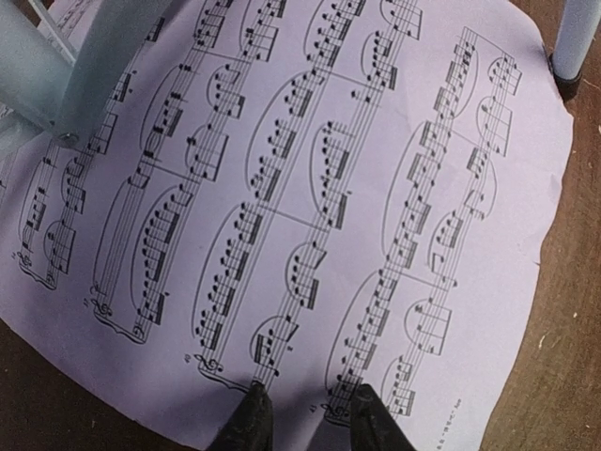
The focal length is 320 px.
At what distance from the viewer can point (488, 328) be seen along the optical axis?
0.100 m

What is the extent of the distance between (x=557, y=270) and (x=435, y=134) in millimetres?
77

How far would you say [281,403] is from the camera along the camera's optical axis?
95mm

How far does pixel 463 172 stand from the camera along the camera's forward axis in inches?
4.15

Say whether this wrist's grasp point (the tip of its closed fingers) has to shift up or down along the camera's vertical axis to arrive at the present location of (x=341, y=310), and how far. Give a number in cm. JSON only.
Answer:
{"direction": "up", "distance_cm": 2.9}

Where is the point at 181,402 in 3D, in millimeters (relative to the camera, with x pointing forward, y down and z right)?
(94, 58, -44)

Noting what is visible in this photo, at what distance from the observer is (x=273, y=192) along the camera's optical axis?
10.3 cm

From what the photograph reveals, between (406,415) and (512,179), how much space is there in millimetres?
98

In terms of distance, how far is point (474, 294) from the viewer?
3.99 inches

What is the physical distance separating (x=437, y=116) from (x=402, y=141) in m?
0.018

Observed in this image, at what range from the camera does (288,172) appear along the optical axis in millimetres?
103

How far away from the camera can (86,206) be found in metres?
0.100

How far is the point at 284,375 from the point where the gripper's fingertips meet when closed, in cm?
1.2

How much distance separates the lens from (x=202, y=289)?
9.9 centimetres

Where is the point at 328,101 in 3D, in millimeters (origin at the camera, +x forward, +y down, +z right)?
(105, -47, 7)

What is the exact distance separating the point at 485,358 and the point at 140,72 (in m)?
0.173

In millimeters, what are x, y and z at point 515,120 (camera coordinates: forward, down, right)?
(107, -48, 86)

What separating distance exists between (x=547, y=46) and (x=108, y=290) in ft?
0.744

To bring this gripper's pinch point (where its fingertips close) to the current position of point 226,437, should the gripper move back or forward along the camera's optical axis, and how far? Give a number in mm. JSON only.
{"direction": "back", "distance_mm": 31}

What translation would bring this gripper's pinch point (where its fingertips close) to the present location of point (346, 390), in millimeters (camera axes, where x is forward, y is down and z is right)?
(3, -1, 12)

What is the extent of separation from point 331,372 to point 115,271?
0.083 metres

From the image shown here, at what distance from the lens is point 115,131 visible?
102mm
